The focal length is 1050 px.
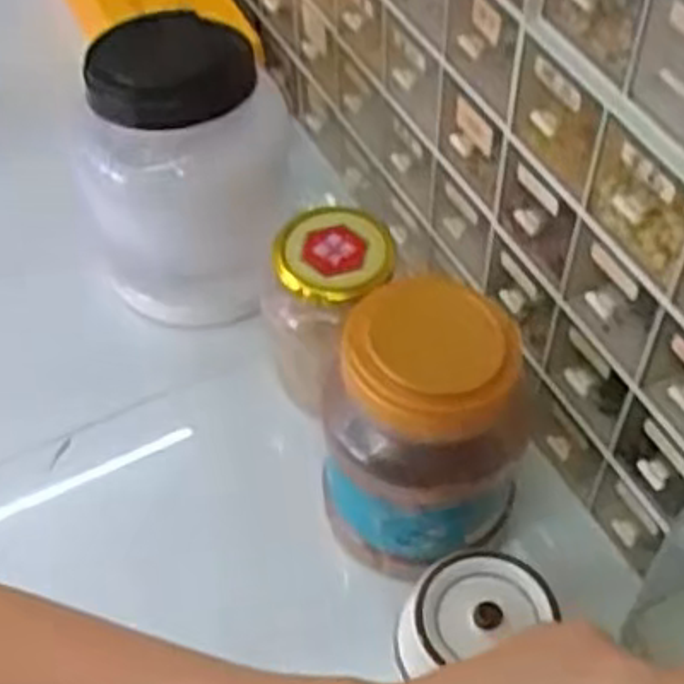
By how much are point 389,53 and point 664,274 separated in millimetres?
327

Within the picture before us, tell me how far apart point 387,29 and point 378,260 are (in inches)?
7.33

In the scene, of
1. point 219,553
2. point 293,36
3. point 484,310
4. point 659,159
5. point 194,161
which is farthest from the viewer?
point 293,36

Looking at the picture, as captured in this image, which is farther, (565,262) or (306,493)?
(306,493)

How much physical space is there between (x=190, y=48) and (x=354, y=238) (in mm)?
189

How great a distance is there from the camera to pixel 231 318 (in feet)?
2.89

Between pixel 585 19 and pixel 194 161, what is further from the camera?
pixel 194 161

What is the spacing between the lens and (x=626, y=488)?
2.284ft

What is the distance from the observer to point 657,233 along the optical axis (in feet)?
1.86

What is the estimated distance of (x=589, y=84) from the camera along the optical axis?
1.852 ft

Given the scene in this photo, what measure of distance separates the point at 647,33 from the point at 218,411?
0.43 metres

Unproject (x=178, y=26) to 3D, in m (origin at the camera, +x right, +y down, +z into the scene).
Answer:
(-0.120, -0.232, 0.778)

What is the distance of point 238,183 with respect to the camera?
2.585 feet

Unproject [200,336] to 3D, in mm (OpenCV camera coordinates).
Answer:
(-121, -5, 895)

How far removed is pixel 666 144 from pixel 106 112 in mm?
389

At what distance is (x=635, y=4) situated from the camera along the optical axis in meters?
0.53

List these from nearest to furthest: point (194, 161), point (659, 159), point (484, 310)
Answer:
point (659, 159) → point (484, 310) → point (194, 161)

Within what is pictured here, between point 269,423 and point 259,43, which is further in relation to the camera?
point 259,43

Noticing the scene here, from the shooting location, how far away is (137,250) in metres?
0.84

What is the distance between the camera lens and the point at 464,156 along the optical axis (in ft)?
2.41

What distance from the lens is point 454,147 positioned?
73.8 cm

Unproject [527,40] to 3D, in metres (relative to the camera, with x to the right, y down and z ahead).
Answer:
(0.104, -0.170, 0.603)

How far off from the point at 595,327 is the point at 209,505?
34.9 centimetres
